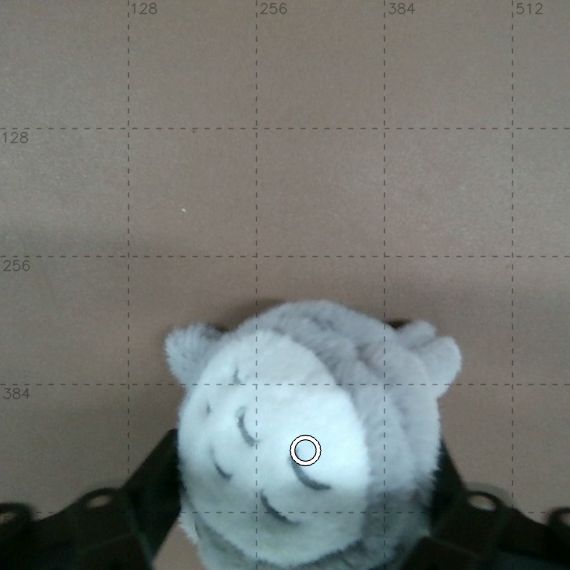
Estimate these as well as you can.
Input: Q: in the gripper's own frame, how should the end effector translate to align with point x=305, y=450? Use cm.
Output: 0 cm right and 3 cm up.
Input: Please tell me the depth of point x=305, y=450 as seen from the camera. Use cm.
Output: Its depth is about 11 cm.
